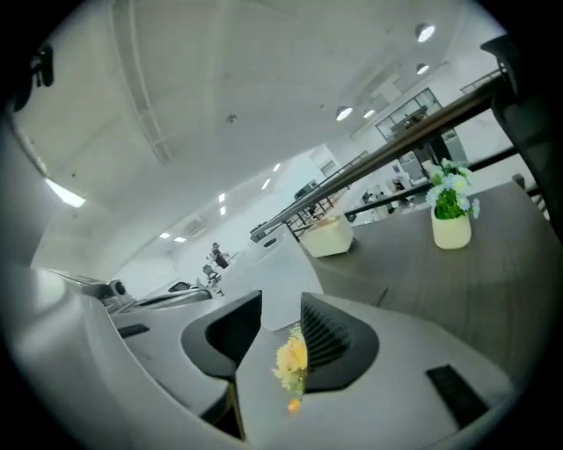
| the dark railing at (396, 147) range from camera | 0.376 meters |
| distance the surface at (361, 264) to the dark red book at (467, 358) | not in the image |
